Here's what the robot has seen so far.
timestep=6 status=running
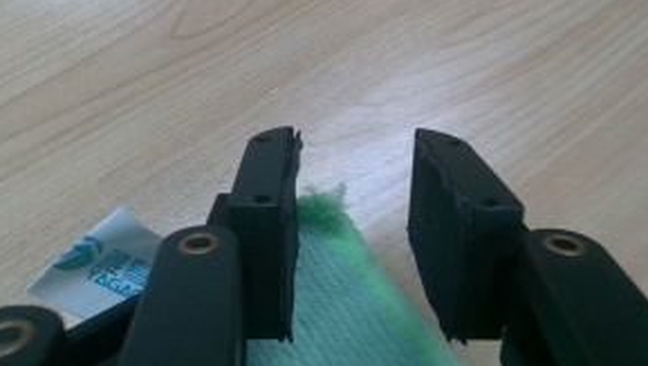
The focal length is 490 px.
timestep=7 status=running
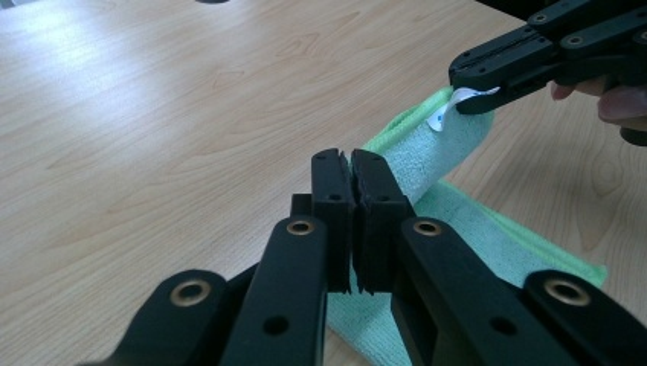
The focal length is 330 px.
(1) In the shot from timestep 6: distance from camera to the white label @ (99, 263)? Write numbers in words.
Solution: ninety-nine millimetres
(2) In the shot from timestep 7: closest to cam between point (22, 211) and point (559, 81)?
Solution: point (559, 81)
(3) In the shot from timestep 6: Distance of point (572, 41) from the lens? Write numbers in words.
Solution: one hundred fifty-eight millimetres
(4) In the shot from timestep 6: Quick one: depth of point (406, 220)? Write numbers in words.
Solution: one hundred twenty-seven millimetres
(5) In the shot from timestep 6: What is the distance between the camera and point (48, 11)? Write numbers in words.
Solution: one hundred forty millimetres
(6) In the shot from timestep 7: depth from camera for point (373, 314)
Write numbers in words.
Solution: one hundred sixty-nine millimetres
